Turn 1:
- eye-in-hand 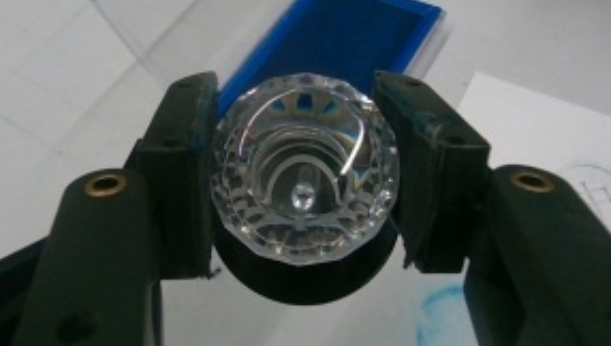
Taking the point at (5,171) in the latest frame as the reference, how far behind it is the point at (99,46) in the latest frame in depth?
About 1.6 inches.
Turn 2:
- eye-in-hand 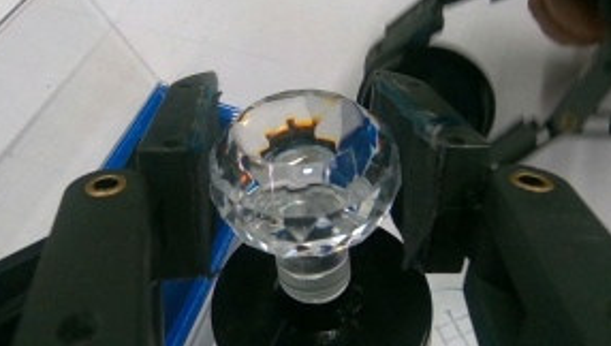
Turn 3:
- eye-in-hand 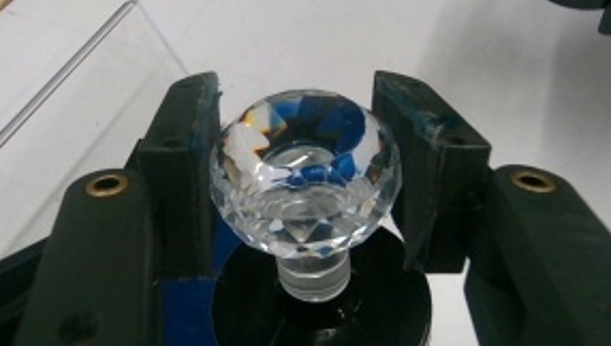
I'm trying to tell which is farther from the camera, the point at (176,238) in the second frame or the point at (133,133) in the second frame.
The point at (133,133) in the second frame.
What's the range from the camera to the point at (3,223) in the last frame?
About 9.4 inches.
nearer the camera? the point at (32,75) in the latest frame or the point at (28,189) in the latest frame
The point at (28,189) in the latest frame.
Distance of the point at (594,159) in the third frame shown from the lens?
About 10.3 inches.
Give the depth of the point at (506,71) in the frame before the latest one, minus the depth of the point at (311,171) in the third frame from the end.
7.8 inches.
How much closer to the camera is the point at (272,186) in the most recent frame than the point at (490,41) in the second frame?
8.6 inches.
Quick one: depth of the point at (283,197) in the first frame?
About 3.6 inches.
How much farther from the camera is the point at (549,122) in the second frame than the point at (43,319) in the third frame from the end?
5.2 inches.
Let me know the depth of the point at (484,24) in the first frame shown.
About 11.4 inches.
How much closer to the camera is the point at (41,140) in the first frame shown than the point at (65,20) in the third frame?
2.2 inches.
